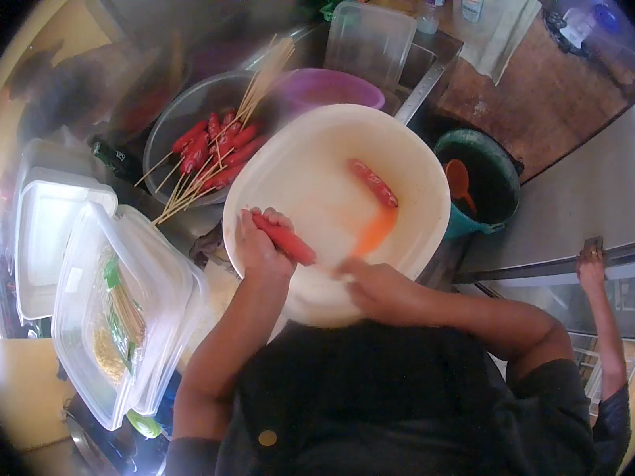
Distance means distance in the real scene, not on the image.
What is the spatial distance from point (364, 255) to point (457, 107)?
887 mm

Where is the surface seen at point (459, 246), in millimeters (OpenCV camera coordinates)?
(775, 46, 1180)

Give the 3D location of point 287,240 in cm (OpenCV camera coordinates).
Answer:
(-4.0, 0.3, 32.4)

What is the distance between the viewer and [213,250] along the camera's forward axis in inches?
17.85

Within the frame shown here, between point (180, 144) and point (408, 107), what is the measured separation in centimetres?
52.8

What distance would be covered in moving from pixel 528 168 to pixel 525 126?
0.242 meters

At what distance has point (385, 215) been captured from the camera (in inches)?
17.38

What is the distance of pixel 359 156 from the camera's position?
434 mm

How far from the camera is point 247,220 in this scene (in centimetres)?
34.1

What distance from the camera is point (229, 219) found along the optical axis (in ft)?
1.158

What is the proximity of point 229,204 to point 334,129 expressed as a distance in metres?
0.216

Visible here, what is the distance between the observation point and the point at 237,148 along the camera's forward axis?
441 mm

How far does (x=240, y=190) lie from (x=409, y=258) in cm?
28.3

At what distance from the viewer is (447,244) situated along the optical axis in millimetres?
1202

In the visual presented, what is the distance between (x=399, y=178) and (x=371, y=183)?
0.054 m

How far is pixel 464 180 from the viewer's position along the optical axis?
3.147ft

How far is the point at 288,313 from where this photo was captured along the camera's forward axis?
0.341 m

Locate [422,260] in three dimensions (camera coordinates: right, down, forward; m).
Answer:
(0.158, 0.034, 0.344)
